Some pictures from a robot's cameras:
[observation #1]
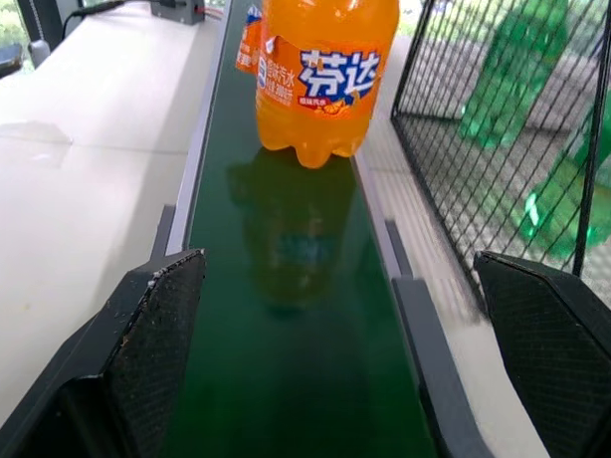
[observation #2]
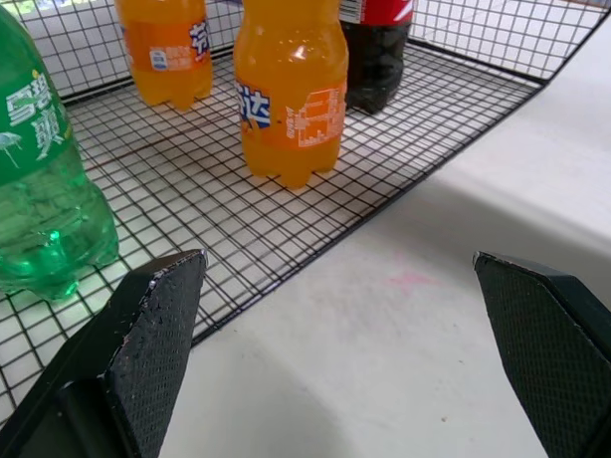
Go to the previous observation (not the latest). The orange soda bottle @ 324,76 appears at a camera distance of 186 mm.
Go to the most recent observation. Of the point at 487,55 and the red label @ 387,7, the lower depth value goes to the red label @ 387,7.
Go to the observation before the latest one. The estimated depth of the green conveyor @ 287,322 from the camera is 150 mm.
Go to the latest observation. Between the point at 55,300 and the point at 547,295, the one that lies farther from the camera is the point at 55,300.
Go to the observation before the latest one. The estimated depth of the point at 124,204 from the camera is 277 mm.
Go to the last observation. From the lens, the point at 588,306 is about 68 mm away.
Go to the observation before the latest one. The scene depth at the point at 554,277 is 74 mm.
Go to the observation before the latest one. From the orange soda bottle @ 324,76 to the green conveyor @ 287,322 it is 115 mm.
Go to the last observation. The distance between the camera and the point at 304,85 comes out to 199 mm.
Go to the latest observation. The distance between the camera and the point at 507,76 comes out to 367 mm.
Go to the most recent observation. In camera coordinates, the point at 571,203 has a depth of 240 mm.
